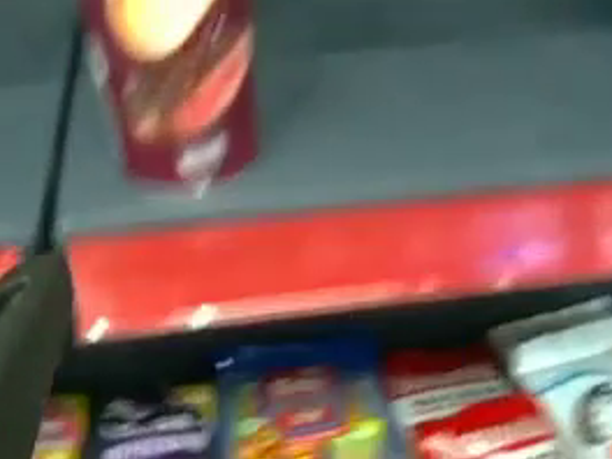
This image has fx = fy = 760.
(1) Depth estimate for the spot at pixel (107, 392), please. Roughly is fine.
Solution: Maybe 73 centimeters.
(2) Tell me the distance between the spot at pixel (566, 392) and the spot at pixel (448, 237). Roughly is fine.
Solution: Somewhere around 43 centimeters.
(3) What's the depth to the maroon can? Roughly is fine. Don't guess: give can't see it if it isn't shown.
Solution: The depth is 28 centimeters.
